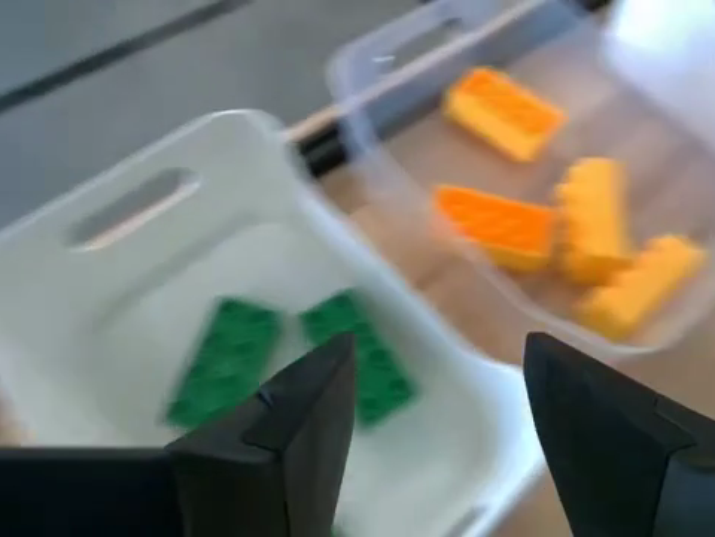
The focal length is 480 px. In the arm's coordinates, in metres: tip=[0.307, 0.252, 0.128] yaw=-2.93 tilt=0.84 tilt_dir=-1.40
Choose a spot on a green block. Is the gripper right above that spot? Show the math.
Green block: at (242, 333)
Going straight down, the gripper lands at: (415, 448)
Offset right in the image: about -0.086 m
Offset up in the image: about 0.050 m
Image right, in the arm's axes = (cos(yaw), sin(yaw)) = (cos(-2.93), sin(-2.93)) = (-0.978, -0.210)
Image up, in the arm's axes = (-sin(yaw), cos(yaw)) = (0.210, -0.978)
Move = offset right * image right + offset up * image up = -0.086 * (-0.978, -0.210) + 0.050 * (0.210, -0.978) = (0.095, -0.031) m
Goal = tip + move = (0.307, 0.252) + (0.095, -0.031) = (0.402, 0.221) m
Distance to move = sqrt(0.095^2 + (-0.031)^2) = 0.100 m
Lined up (within 0.02 m)? 0.100 >= 0.02, so no
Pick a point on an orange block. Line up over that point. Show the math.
Orange block: at (621, 303)
Going straight down, the gripper lands at: (415, 448)
Offset right in the image: about 0.101 m
Offset up in the image: about 0.063 m
Image right, in the arm's axes = (cos(yaw), sin(yaw)) = (cos(-2.93), sin(-2.93)) = (-0.978, -0.210)
Image up, in the arm's axes = (-sin(yaw), cos(yaw)) = (0.210, -0.978)
Move = offset right * image right + offset up * image up = 0.101 * (-0.978, -0.210) + 0.063 * (0.210, -0.978) = (-0.086, -0.083) m
Goal = tip + move = (0.307, 0.252) + (-0.086, -0.083) = (0.221, 0.169) m
Distance to move = sqrt((-0.086)^2 + (-0.083)^2) = 0.120 m
Lined up to begin with (within 0.02 m)? 0.120 >= 0.02, so no
